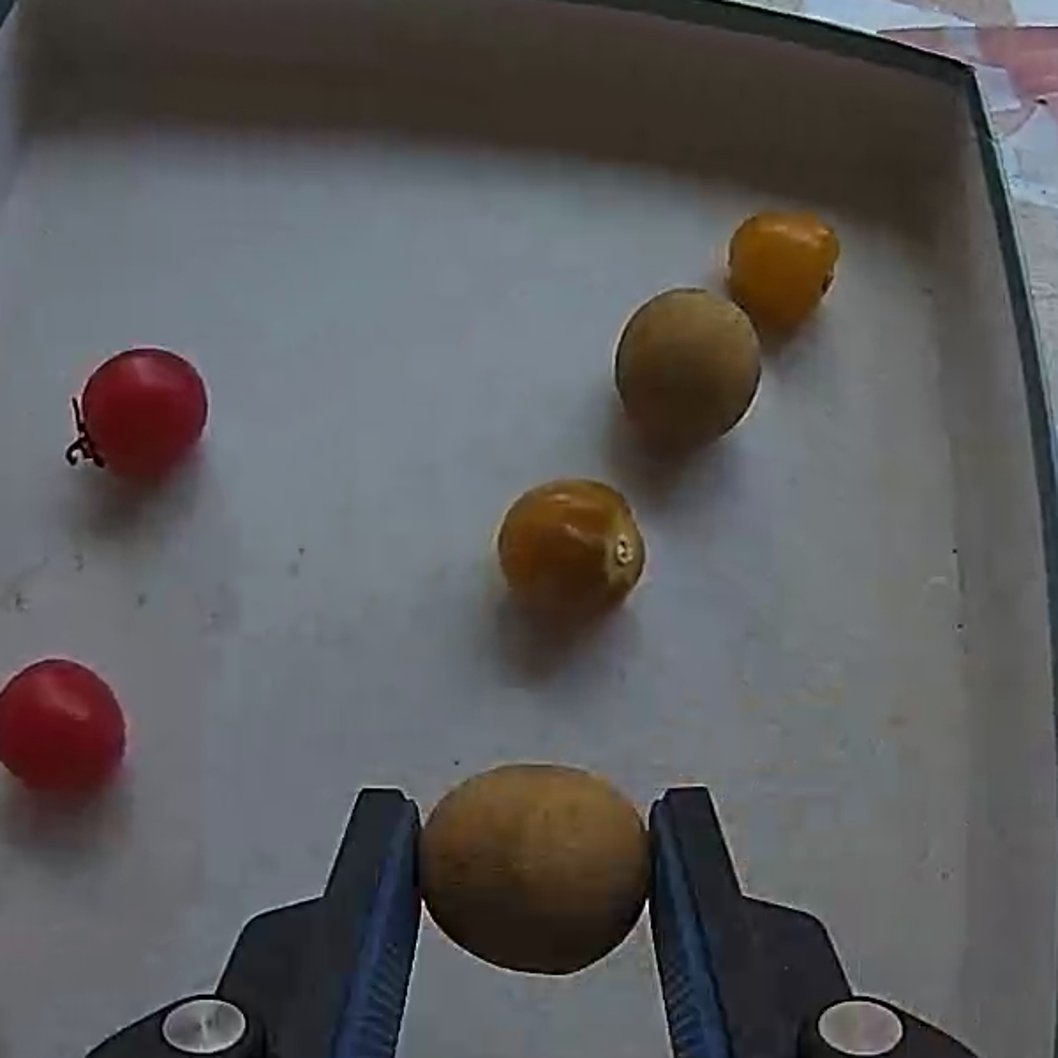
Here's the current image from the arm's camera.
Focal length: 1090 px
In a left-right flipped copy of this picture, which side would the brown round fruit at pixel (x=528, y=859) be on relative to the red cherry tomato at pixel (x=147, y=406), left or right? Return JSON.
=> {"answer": "left"}
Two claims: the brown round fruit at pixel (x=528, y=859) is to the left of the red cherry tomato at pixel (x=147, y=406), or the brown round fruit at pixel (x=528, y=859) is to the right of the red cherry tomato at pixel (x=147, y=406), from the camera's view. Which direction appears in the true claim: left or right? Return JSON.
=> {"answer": "right"}
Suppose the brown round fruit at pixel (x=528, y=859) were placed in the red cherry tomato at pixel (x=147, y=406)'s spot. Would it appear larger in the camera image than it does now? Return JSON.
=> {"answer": "no"}
